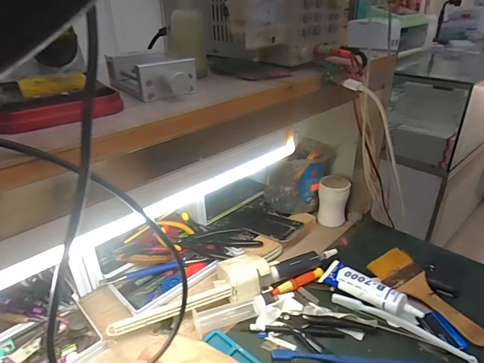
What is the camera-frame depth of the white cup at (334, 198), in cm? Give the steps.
Opposite edges: (336, 174), (329, 227)
Real span parallel to the image plane ≈ 9.7 cm
Span in pixels = √((336 - 329)² + (227 - 174)²) = 53 px
Focal length ≈ 350 px
Depth = focal length × real span / span in pixels = 350 × 9.7 / 53 = 64.1 cm
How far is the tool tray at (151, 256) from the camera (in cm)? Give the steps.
Opposite edges: (112, 288), (203, 226)
Real span parallel to the image plane ≈ 17.9 cm
Span in pixels = √((203 - 112)² + (288 - 226)²) = 110 px
Depth = focal length × real span / span in pixels = 350 × 17.9 / 110 = 57.0 cm
